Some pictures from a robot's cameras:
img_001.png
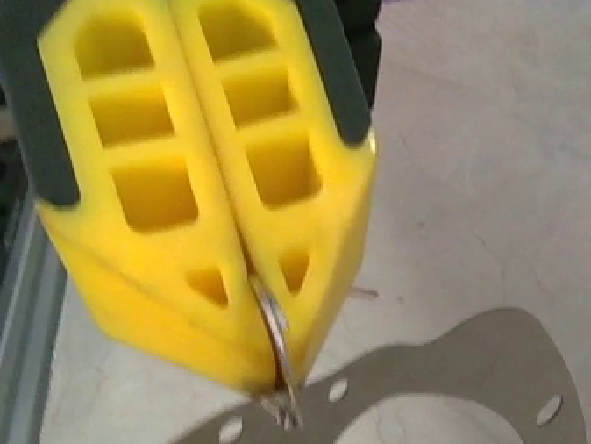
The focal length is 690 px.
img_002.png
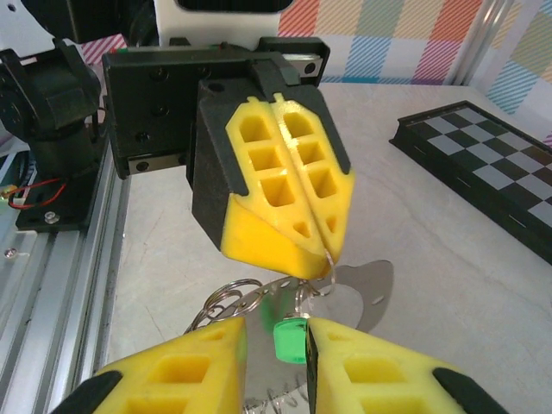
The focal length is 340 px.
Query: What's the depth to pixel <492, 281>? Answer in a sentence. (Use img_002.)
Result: The camera sees pixel <492, 281> at a depth of 376 millimeters.
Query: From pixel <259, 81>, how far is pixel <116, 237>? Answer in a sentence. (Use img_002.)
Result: Measured point to point, pixel <259, 81> and pixel <116, 237> are 300 millimeters apart.
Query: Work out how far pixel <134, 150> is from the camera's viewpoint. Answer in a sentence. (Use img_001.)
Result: The depth at pixel <134, 150> is 101 millimeters.
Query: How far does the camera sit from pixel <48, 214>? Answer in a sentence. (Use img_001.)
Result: From the lens, pixel <48, 214> is about 98 millimeters away.
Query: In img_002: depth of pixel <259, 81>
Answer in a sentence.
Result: The range from the camera to pixel <259, 81> is 128 millimeters.
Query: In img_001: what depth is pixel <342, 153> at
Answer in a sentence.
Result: The camera is separated from pixel <342, 153> by 105 millimeters.
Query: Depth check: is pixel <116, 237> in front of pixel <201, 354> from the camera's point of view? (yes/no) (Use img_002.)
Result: no
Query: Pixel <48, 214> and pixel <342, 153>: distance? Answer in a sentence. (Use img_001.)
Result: As the crow flies, pixel <48, 214> to pixel <342, 153> is 42 millimeters.
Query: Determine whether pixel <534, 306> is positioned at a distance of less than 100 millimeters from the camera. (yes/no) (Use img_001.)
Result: no
